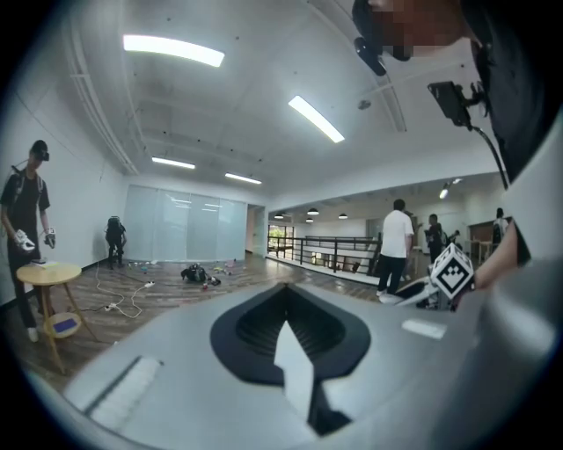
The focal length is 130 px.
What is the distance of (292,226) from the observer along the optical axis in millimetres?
5943

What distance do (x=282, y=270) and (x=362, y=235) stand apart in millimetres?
3064

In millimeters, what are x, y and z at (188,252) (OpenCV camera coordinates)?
(-3022, 940, 3731)

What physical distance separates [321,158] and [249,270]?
3.920m

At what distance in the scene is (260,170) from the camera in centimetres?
480.2

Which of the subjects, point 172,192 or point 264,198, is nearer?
point 172,192

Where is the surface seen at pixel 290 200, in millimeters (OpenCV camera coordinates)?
(284, -818, 4741)

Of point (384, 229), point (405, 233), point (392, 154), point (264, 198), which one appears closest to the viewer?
point (405, 233)

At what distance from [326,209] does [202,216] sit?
474.6 centimetres

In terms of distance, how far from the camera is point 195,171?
3.954 m

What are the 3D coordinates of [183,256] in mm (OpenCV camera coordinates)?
(-3159, 1043, 3621)

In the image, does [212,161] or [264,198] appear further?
[264,198]

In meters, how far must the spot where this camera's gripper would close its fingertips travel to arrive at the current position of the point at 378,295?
2.784

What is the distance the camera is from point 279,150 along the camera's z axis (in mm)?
3752

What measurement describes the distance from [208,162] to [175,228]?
2.480 metres

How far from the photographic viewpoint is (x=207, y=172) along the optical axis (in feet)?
13.790

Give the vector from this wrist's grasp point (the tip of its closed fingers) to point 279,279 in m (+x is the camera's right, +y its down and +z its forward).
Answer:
(-0.089, 1.247, 2.821)

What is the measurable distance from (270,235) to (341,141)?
166.06 inches

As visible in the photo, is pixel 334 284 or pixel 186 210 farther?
pixel 186 210

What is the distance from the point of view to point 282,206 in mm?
5066

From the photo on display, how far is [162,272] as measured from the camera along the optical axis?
2.426 meters

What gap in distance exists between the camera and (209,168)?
4.254 meters

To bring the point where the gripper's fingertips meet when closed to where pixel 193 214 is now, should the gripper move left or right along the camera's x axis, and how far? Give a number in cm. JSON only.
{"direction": "left", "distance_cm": 293.0}

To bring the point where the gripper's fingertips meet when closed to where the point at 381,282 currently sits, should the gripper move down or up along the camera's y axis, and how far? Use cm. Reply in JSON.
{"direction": "down", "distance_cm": 101.5}

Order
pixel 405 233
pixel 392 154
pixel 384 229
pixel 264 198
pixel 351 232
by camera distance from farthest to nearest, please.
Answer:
pixel 264 198 → pixel 351 232 → pixel 392 154 → pixel 384 229 → pixel 405 233

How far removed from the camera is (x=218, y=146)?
344.8cm

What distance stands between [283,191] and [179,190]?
3.696 meters
